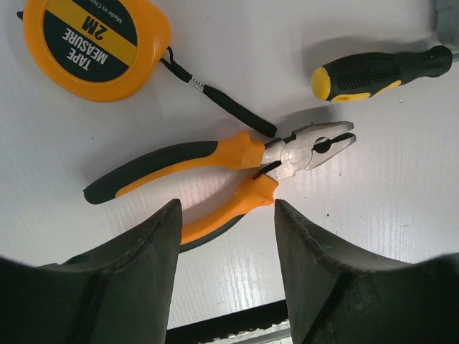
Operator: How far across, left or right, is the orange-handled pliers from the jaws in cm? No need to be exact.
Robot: right 5cm
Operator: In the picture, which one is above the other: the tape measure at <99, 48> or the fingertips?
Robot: the tape measure at <99, 48>
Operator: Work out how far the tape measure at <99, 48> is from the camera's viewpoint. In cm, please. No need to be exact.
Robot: 13cm
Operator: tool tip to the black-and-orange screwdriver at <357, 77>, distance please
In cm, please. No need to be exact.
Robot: 10cm
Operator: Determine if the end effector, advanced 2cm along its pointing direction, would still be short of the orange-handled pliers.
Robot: yes
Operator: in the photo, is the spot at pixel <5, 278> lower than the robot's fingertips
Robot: yes
